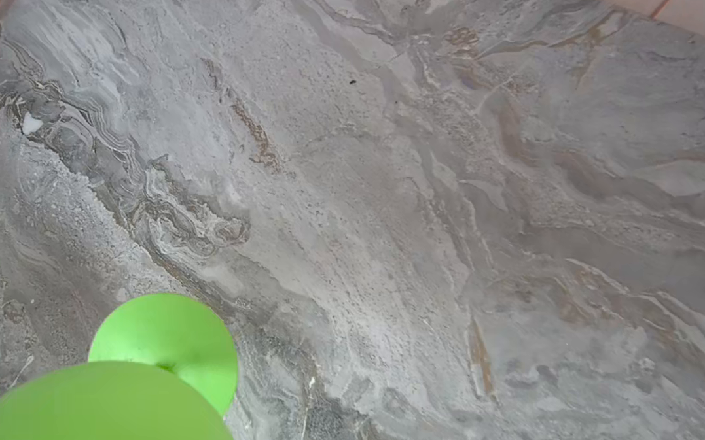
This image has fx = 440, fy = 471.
Camera-to-spot at <52, 234> range? Tell me briefly.
Answer:
Around 320 mm.
How much distance separates the camera from the spot at <343, 81>? Tell me briefly.
Answer:
Roughly 381 mm.
distance from camera to the spot at <263, 19>? Tell me briefly.
Answer:
About 398 mm.
The spot at <617, 102> is how far from the camera? Tell me briefly.
Answer:
Somewhere near 385 mm.
